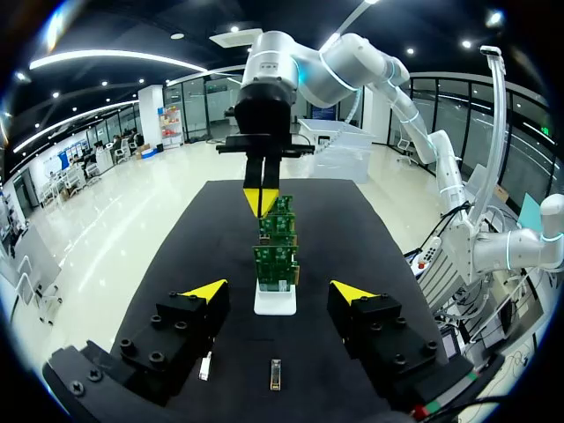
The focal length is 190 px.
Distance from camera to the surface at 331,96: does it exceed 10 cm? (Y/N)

Y

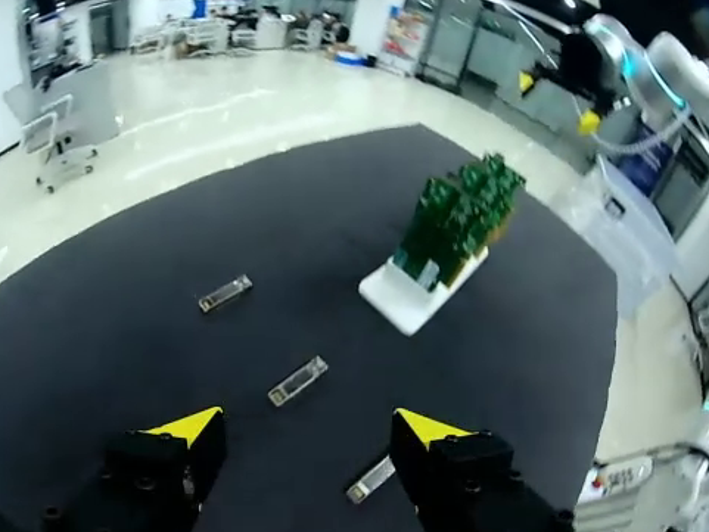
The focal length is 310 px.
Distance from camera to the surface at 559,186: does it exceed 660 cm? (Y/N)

N

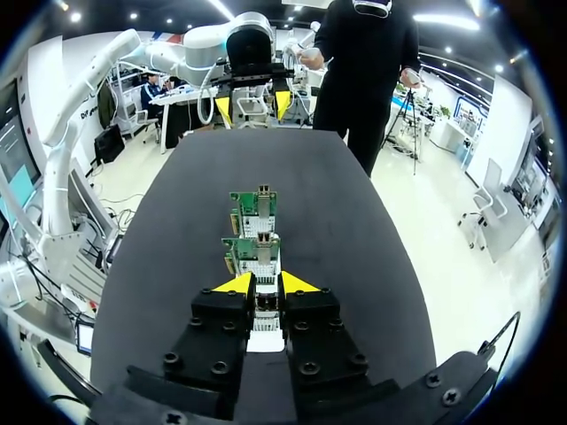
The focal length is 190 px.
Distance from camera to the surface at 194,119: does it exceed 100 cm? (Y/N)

Y

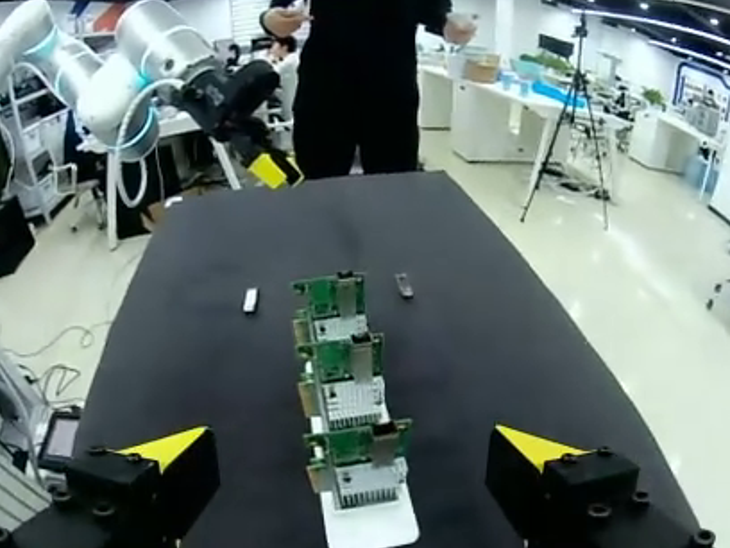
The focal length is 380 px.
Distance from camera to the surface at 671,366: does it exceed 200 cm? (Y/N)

N

